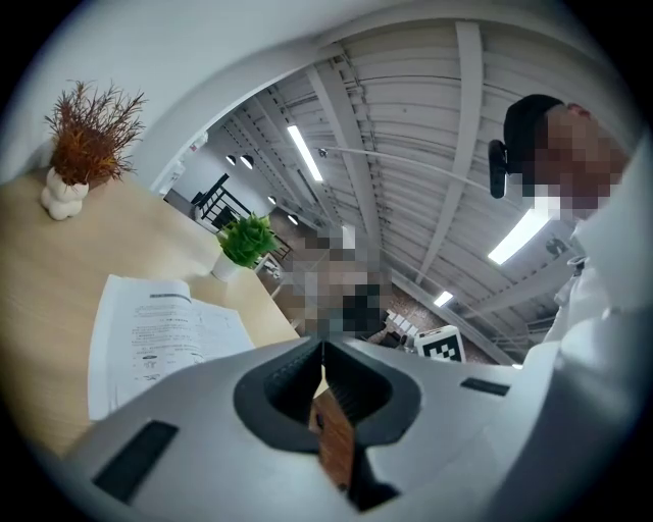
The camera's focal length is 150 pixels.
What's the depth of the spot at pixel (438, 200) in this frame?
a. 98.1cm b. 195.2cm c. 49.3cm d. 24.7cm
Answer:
b
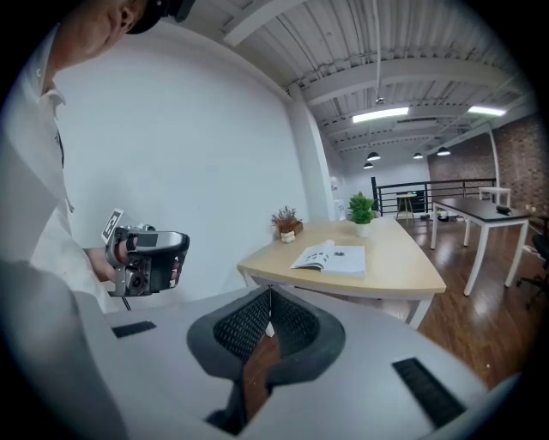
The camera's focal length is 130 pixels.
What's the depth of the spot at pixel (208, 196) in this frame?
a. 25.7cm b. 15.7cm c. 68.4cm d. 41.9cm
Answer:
c
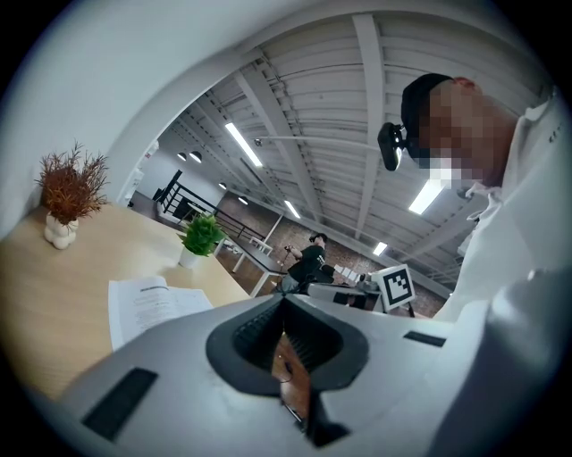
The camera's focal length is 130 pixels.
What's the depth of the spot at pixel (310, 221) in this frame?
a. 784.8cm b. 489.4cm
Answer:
b
